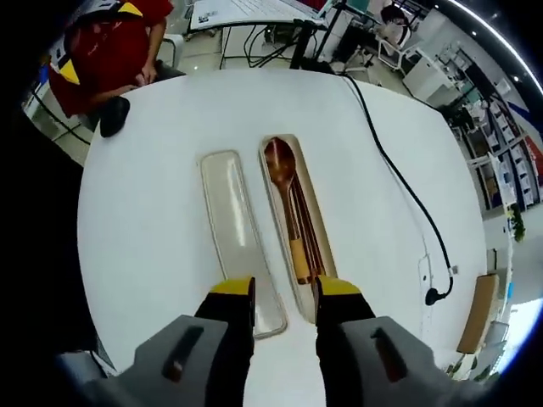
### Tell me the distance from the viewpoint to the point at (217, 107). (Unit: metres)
About 0.249 m.

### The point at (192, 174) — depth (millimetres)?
About 209 mm.

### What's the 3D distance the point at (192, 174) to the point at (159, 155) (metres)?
About 0.064 m.

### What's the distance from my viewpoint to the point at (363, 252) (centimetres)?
About 22.4 cm.

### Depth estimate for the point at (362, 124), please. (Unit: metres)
About 0.305 m.

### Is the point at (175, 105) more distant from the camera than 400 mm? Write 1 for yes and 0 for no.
0

